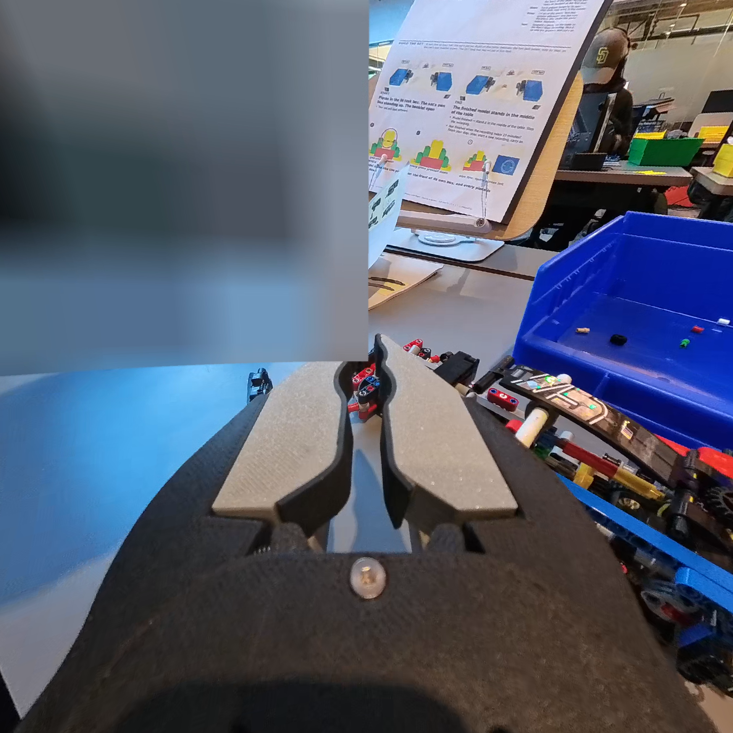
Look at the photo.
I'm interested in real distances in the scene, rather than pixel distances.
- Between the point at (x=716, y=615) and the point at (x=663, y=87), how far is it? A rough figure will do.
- 254 inches
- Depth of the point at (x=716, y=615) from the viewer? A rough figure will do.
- 4 inches
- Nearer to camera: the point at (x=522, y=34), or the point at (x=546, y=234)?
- The point at (x=522, y=34)
